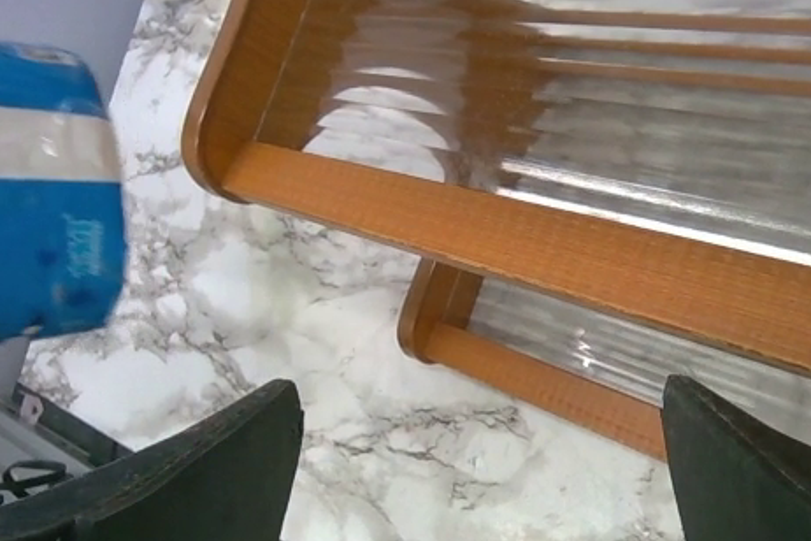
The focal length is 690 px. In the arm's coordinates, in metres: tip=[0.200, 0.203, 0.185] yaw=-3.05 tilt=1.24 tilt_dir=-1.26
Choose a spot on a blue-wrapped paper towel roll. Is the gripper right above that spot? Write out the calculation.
Blue-wrapped paper towel roll: at (32, 202)
Going straight down, the gripper lands at: (715, 452)
Error right in the image ≈ -0.141 m
Error up in the image ≈ 0.069 m
Image right, in the arm's axes = (cos(yaw), sin(yaw)) = (cos(-3.05), sin(-3.05)) = (-0.996, -0.091)
Image up, in the arm's axes = (-sin(yaw), cos(yaw)) = (0.091, -0.996)
Move = error right * image right + error up * image up = -0.141 * (-0.996, -0.091) + 0.069 * (0.091, -0.996) = (0.147, -0.056) m
Target = tip + move = (0.200, 0.203) + (0.147, -0.056) = (0.347, 0.147) m
Distance to move = sqrt(0.147^2 + (-0.056)^2) = 0.157 m
Lined up (within 0.02 m)? 0.157 >= 0.02, so no
